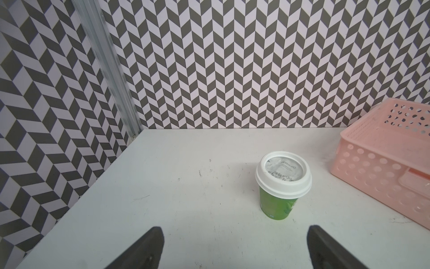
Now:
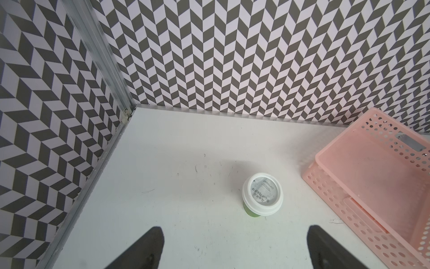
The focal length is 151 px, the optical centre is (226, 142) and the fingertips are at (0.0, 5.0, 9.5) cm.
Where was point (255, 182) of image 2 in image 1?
[270, 163]
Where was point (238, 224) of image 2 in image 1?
[256, 230]
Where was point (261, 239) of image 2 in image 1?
[293, 248]
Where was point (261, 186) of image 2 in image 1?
[279, 167]
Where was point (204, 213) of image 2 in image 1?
[210, 219]
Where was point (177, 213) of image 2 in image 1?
[174, 219]
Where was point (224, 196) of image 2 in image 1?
[234, 198]
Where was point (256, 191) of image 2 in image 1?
[273, 172]
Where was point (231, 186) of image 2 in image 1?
[243, 187]
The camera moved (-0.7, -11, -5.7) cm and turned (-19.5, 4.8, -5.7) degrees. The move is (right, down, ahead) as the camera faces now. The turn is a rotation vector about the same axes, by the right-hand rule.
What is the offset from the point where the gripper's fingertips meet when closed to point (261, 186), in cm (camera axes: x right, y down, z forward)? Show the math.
Match in image 1: (279, 167)
Lens distortion: small
Corrected for the turn = (279, 167) rotated by (19.5, -4.8, 5.7) degrees = (265, 120)
Disparity in y = 120 - 186 = -66 px
Pixels from centre = 120 - 142 = -22 px
Depth = (focal length * move down - pixels from centre * move ahead) / disparity = (151 * (-11) - (-22) * (-5.7)) / (-66) = (-1661 - 125.4) / (-66) = -1786.4 / (-66) = 27.1 cm
Right of the camera: about 6.3 cm
Down from the camera: about 7.2 cm
From the fingertips = (right, down, depth) - fingertips = (6.3, 7.2, 27.1) - (0.0, 5.0, 9.5) = (6.3, 2.2, 17.6) cm
Would closing now pinch that exact spot? no
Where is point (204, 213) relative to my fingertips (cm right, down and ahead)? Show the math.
Match in image 1: (210, 219)
Lens distortion: small
Corrected for the turn = (210, 219) rotated by (19.5, -4.8, 5.7) degrees = (195, 160)
Disparity in y = 160 - 213 = -53 px
Pixels from centre = 160 - 142 = 18 px
Depth = (focal length * move down - pixels from centre * move ahead) / disparity = (151 * (-11) - 18 * (-5.7)) / (-53) = (-1661 - (-102.6)) / (-53) = -1558.4 / (-53) = 29.4 cm
Right of the camera: about -4.2 cm
Down from the camera: about 13.0 cm
From the fingertips = (right, down, depth) - fingertips = (-4.2, 13.0, 29.4) - (0.0, 5.0, 9.5) = (-4.2, 8.0, 19.9) cm
Would closing now pinch that exact spot? no
